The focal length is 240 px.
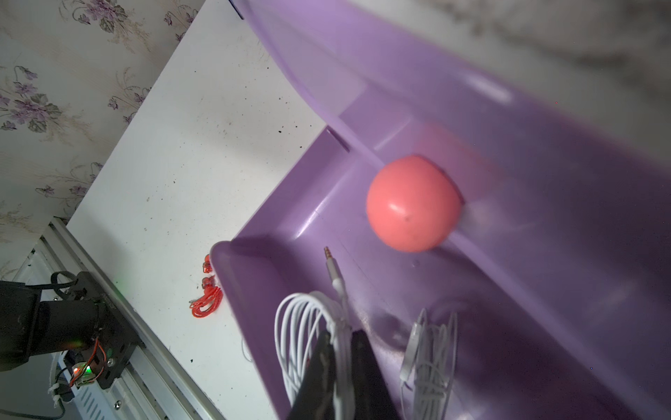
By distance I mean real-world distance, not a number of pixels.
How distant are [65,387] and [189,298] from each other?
0.240 meters

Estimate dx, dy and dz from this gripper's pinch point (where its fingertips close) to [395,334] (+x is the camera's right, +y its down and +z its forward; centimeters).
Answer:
(3.9, 2.8, 6.4)

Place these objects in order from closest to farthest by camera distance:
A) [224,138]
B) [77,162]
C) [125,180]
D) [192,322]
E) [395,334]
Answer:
[395,334]
[192,322]
[224,138]
[125,180]
[77,162]

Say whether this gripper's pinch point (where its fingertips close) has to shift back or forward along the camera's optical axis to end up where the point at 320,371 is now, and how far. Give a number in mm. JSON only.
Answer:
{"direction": "back", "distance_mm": 24}

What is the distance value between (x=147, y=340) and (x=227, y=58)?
0.463 metres

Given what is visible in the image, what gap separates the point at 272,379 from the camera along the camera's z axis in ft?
0.387

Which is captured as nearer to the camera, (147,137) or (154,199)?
(154,199)

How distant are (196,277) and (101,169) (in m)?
0.446

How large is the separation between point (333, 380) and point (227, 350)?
0.267m

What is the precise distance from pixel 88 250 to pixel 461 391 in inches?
23.82

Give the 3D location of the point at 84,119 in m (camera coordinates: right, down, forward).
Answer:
(-0.538, -0.175, 0.498)

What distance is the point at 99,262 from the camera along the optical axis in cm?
40.9

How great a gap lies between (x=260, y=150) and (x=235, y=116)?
0.094 m

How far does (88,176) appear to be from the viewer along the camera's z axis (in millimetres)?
529

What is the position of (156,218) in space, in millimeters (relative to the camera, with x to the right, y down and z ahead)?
(-303, 16, 392)

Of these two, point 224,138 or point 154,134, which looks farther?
point 154,134

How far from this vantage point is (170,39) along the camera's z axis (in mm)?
574

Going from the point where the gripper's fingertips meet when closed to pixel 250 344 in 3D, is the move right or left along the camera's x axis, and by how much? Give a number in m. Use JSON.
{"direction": "left", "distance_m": 0.048}

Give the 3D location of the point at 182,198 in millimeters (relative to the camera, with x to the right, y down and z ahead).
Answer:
(-253, -15, 383)

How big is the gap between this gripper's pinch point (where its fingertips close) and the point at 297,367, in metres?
0.032

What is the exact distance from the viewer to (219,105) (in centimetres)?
42.3

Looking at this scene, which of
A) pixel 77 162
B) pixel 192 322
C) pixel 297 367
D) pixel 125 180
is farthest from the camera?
pixel 77 162

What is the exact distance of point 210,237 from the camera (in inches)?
13.32

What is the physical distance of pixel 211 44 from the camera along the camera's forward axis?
19.34 inches

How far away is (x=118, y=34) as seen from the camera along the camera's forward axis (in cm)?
50.1

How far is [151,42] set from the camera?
548 mm

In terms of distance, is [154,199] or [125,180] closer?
[154,199]
